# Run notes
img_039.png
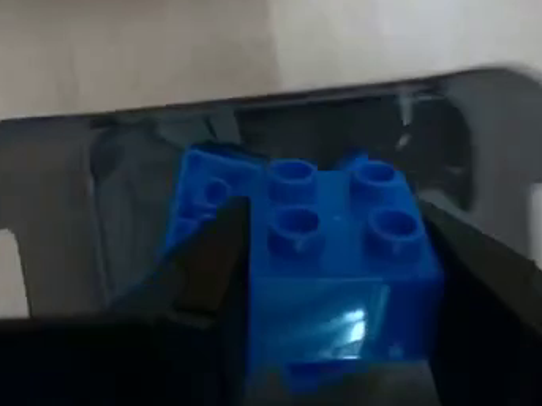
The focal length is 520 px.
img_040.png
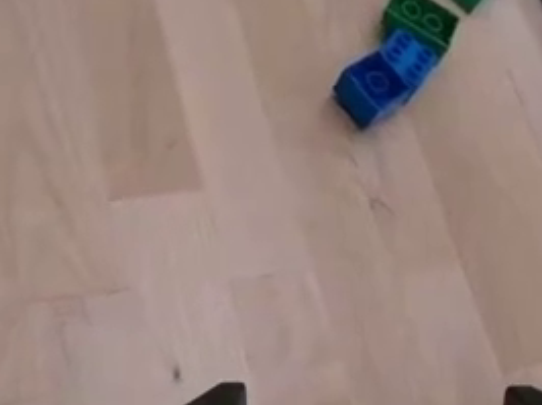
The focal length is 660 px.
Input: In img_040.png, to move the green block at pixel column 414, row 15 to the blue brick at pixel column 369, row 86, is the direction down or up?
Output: down
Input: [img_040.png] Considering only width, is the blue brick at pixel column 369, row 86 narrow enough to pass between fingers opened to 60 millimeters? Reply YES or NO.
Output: YES.
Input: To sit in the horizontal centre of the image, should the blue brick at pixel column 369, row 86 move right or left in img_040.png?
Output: left
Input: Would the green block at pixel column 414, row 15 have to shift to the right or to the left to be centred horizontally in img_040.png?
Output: left
